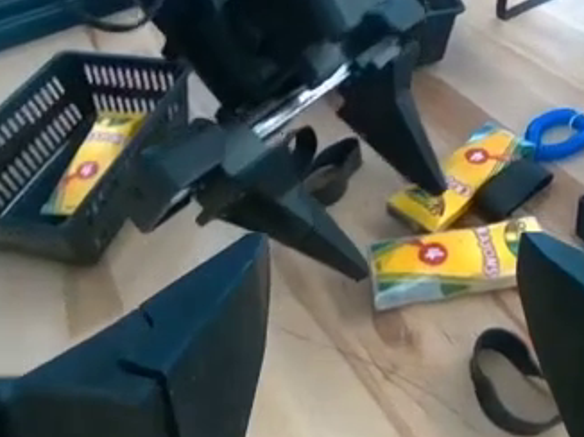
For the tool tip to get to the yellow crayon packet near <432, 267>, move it 1.2 inches right, 4.2 inches down and 6.5 inches forward.
